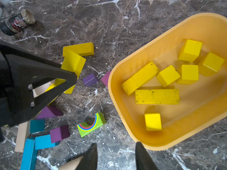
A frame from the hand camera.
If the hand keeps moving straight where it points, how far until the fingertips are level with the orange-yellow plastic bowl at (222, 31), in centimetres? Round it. about 15 cm
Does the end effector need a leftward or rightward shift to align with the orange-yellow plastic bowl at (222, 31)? right
